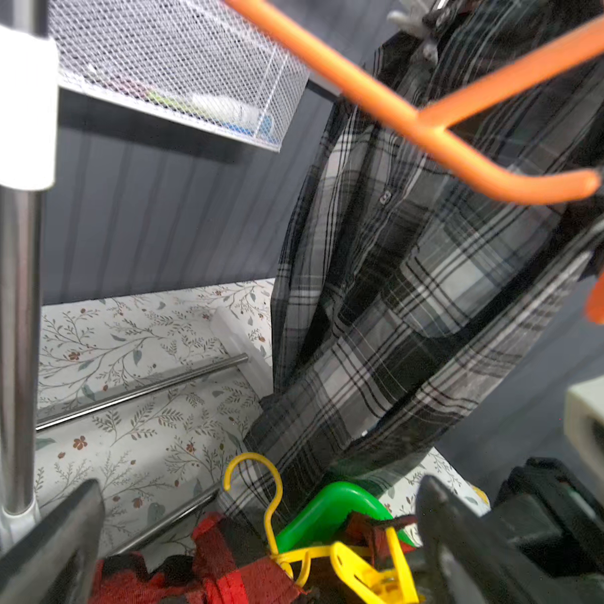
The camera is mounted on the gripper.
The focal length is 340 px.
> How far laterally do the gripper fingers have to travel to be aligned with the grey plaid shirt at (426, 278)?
right: 5.4 in
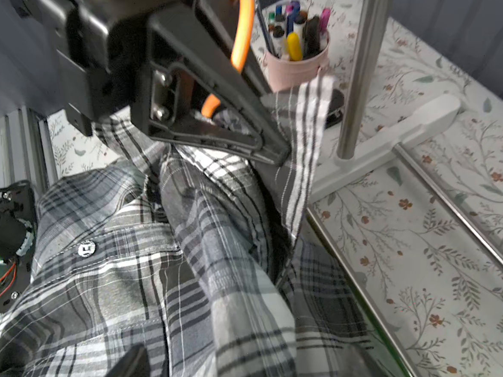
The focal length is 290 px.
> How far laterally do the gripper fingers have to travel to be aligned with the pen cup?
right: 2.1 in
